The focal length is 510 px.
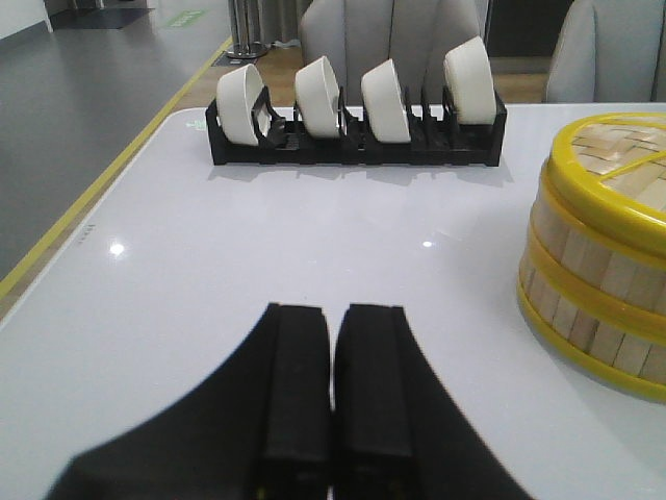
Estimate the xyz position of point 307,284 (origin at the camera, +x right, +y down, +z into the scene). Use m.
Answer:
(-0.026, 0.058, 0.508)

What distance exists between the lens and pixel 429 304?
1.579 feet

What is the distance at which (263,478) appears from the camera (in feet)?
0.22

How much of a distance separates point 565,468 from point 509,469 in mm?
37

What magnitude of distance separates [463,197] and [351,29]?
3.233 ft

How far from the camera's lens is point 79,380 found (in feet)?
1.36

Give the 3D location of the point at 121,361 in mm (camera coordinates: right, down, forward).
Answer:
(-179, 113, 432)

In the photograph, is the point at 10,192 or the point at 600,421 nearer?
the point at 600,421

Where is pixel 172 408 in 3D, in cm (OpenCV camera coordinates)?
(-2.4, 2.7, 7.5)

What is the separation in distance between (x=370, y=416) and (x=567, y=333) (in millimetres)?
387

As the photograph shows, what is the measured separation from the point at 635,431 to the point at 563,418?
1.89 inches

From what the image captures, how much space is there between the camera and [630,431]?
36.6 centimetres

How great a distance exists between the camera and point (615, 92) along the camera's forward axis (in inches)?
39.73

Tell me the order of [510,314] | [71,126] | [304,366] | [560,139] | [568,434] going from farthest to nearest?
[71,126] → [510,314] → [560,139] → [568,434] → [304,366]

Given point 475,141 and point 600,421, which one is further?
point 475,141

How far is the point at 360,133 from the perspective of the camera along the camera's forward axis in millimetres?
750

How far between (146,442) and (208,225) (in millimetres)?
552

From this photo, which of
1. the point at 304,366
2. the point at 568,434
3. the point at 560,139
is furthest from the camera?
the point at 560,139

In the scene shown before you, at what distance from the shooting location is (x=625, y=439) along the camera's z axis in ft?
1.19

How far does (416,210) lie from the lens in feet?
2.03

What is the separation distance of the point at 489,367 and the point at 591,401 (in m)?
0.08

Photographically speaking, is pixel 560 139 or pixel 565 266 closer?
pixel 565 266

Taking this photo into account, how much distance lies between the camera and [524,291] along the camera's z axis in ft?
1.52
